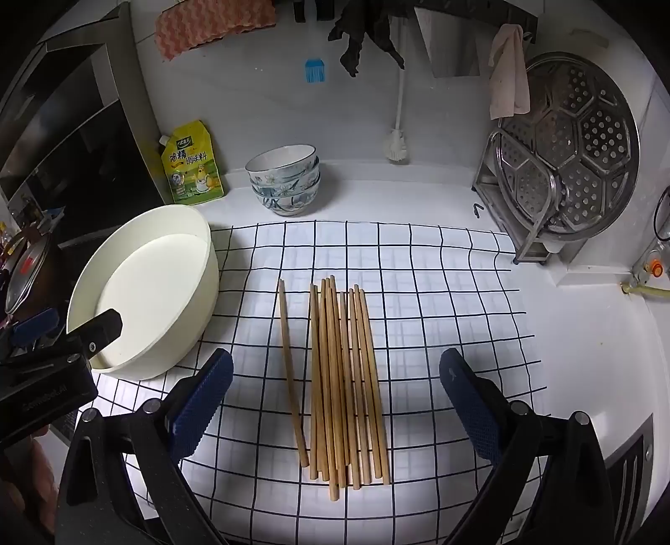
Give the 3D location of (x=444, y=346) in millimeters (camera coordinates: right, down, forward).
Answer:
(130, 73, 285)

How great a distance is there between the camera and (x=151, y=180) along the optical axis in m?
0.381

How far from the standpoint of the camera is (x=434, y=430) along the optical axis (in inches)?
9.04

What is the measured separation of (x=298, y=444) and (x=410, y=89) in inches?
21.17

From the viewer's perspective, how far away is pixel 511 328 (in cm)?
28.8

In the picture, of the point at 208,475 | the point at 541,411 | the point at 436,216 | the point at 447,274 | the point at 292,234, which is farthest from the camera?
the point at 436,216

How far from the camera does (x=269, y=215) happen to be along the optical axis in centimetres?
43.5

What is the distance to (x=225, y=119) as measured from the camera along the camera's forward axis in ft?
1.243

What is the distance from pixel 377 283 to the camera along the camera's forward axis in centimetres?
34.2

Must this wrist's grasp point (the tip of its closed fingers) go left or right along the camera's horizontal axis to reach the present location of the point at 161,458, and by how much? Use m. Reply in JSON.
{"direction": "left", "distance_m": 0.046}

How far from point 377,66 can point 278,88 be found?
174 mm

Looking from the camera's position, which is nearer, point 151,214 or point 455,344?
point 455,344

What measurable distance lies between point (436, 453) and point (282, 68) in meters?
0.581

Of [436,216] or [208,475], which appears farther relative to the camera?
[436,216]

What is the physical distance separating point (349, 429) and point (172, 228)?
41.1cm

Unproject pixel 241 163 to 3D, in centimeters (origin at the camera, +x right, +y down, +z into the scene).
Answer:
(-19.4, -25.0, 46.1)

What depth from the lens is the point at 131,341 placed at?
10.54 inches

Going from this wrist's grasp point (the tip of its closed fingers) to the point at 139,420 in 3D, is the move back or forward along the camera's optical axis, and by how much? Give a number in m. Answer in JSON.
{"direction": "back", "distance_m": 0.075}

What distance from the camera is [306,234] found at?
377 mm

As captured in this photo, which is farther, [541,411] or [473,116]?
[473,116]

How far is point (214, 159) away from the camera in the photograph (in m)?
0.426

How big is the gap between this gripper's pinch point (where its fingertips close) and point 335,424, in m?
0.150

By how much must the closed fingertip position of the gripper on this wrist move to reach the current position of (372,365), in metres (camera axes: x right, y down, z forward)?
(0.039, 0.052, 0.144)

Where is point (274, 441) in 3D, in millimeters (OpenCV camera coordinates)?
(-65, 163, 229)

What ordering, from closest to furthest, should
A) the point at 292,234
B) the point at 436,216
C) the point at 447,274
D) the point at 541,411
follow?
the point at 541,411 → the point at 447,274 → the point at 292,234 → the point at 436,216

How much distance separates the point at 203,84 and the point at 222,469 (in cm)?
58.3

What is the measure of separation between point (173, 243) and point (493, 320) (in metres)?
0.507
